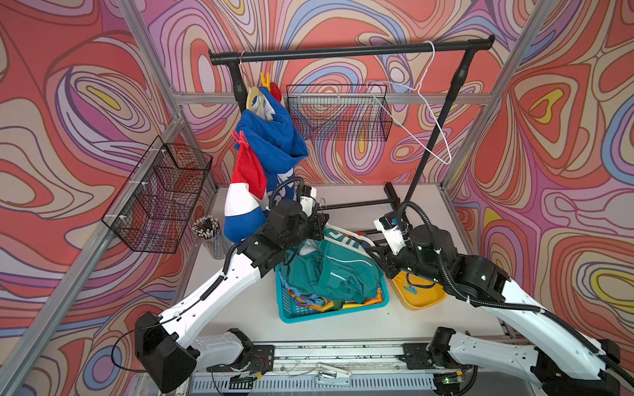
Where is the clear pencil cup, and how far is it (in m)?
(206, 230), 0.839 m
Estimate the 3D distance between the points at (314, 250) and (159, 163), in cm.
59.0
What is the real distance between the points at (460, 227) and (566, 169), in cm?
51.0
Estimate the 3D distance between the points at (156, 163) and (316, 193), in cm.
54.0
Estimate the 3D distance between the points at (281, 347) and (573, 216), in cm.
90.8
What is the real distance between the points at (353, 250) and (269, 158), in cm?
34.6
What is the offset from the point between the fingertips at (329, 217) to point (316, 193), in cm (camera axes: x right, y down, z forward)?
-3.7, -6.7, -7.1
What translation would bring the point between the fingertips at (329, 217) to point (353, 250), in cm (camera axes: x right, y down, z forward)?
6.8, 9.3, -2.7
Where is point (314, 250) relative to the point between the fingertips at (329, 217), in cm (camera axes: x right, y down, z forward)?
-4.5, 11.4, 8.8
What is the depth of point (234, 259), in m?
0.495
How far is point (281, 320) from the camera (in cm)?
73.2
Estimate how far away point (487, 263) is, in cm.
44.7
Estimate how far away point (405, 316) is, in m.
0.840
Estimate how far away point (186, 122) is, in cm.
96.3
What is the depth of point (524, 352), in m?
0.507
